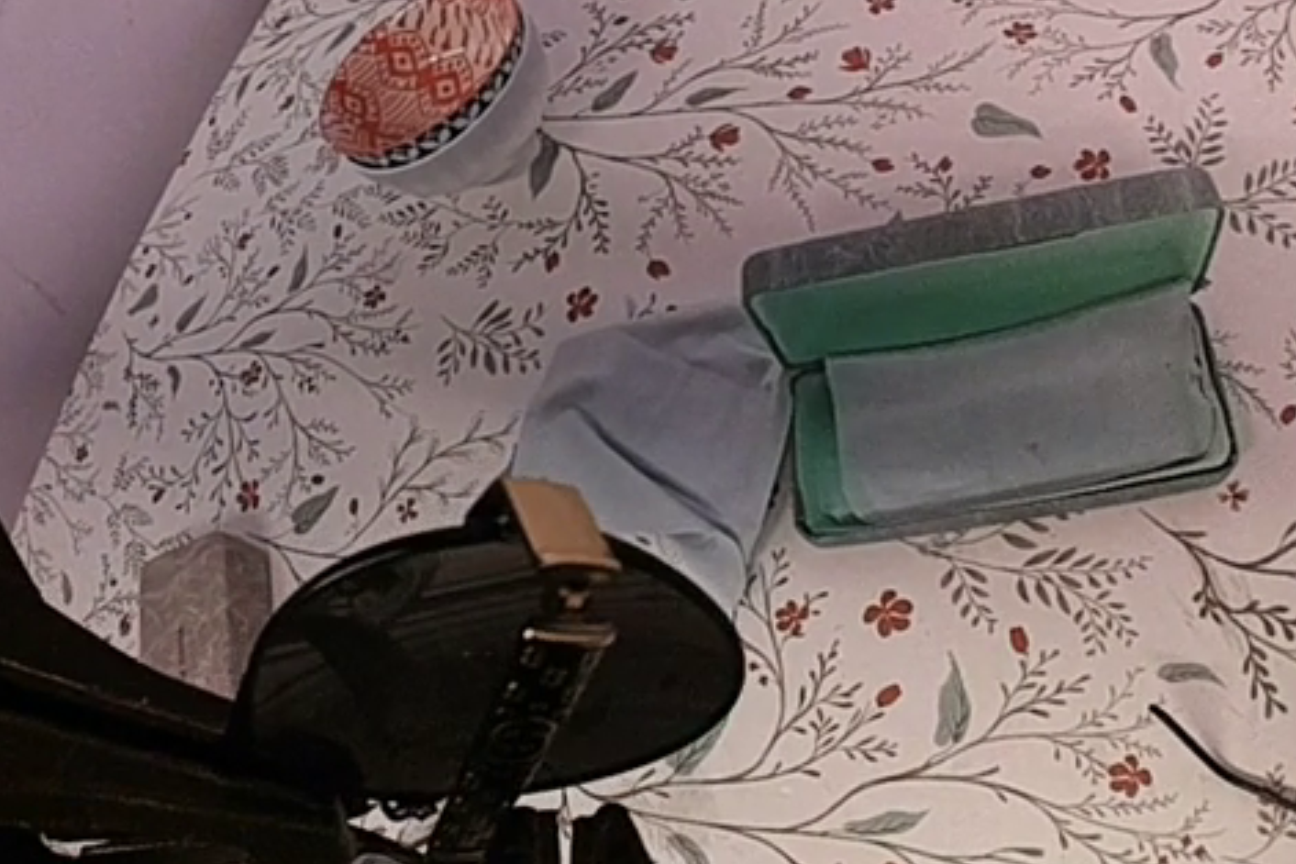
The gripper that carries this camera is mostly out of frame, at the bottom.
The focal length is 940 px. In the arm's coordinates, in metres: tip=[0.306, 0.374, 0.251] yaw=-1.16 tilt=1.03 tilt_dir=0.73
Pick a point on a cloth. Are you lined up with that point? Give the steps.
Cloth: at (656, 427)
Spot straight below the gripper: (893, 815)
Offset right in the picture ≈ -0.075 m
Offset up in the picture ≈ 0.163 m
Picture right, in the arm's axes = (cos(yaw), sin(yaw)) = (cos(-1.16), sin(-1.16)) = (0.399, -0.917)
Picture up, in the arm's axes = (-sin(yaw), cos(yaw)) = (0.917, 0.399)
Move = offset right · picture right + offset up · picture up = -0.075 · (0.399, -0.917) + 0.163 · (0.917, 0.399) = (0.120, 0.134) m
Target = tip + move = (0.306, 0.374) + (0.120, 0.134) = (0.426, 0.508) m
Distance to move = √(0.120² + 0.134²) = 0.180 m
Lined up (within 0.02 m)? 0.180 ≥ 0.02, so no
